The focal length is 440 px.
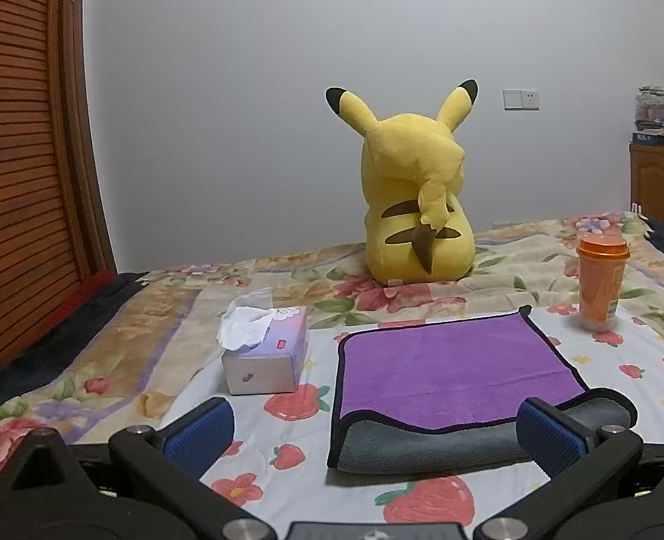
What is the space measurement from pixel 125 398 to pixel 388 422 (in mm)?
390

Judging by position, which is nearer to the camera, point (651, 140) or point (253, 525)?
point (253, 525)

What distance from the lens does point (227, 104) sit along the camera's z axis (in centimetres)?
175.8

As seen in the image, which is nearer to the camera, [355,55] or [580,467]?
[580,467]

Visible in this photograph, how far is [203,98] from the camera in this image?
1.75 metres

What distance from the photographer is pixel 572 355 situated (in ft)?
1.65

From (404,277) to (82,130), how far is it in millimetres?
1663

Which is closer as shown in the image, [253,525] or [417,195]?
[253,525]

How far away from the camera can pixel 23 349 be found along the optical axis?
0.61 metres

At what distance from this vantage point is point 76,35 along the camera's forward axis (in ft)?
5.16

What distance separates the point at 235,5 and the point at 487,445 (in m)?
1.91

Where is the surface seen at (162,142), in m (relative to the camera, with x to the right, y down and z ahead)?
(-0.764, -0.574, 1.806)

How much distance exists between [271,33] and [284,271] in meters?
1.17

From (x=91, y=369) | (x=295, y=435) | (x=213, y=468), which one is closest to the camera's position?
(x=213, y=468)

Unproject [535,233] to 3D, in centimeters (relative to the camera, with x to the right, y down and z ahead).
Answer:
(53.6, -10.3, 107.8)

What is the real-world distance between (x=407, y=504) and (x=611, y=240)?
468mm

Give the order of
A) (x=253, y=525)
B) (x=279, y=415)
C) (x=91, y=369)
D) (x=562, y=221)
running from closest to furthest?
(x=253, y=525) → (x=279, y=415) → (x=91, y=369) → (x=562, y=221)

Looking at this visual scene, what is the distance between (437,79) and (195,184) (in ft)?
3.72

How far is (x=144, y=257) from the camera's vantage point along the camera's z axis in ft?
6.46

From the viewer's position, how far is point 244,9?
1.63 metres

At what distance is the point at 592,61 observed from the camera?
160.3 centimetres

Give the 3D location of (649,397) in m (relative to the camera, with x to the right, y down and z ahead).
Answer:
(0.354, 0.140, 0.383)

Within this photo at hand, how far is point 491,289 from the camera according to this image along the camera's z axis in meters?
0.80
